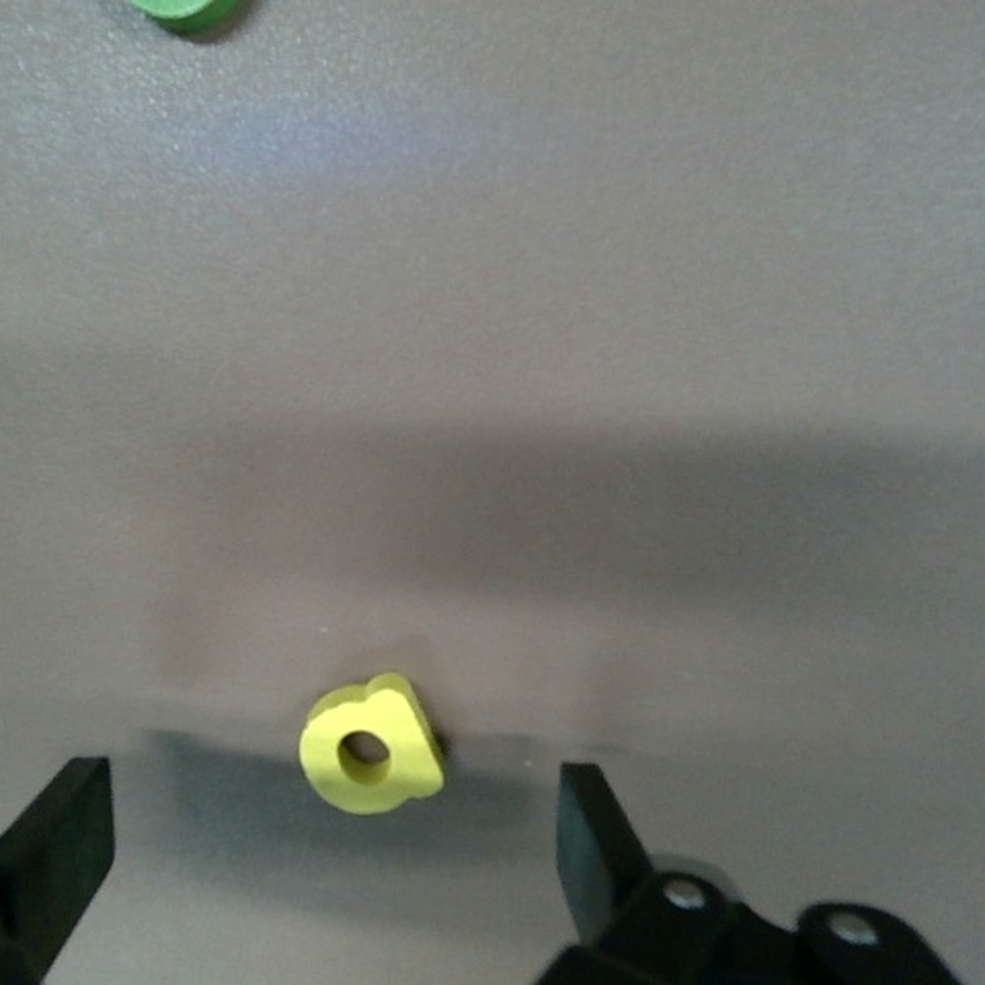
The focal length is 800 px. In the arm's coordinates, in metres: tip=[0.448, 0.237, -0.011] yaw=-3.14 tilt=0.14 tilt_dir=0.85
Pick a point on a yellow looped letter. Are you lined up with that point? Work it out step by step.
Yellow looped letter: at (372, 750)
Going straight down, the gripper lands at: (342, 784)
Offset right in the picture ≈ 0.006 m
Offset up in the picture ≈ 0.010 m
Picture right, in the arm's axes = (cos(yaw), sin(yaw)) = (cos(-3.14), sin(-3.14)) = (-1.000, -0.002)
Picture up, in the arm's axes = (-sin(yaw), cos(yaw)) = (0.002, -1.000)
Move = offset right * picture right + offset up * picture up = 0.006 * (-1.000, -0.002) + 0.010 * (0.002, -1.000) = (-0.006, -0.010) m
Goal = tip + move = (0.448, 0.237) + (-0.006, -0.010) = (0.442, 0.227) m
Distance to move = sqrt((-0.006)^2 + (-0.010)^2) = 0.012 m
Lined up (within 0.02 m)? 0.012 < 0.02, so yes
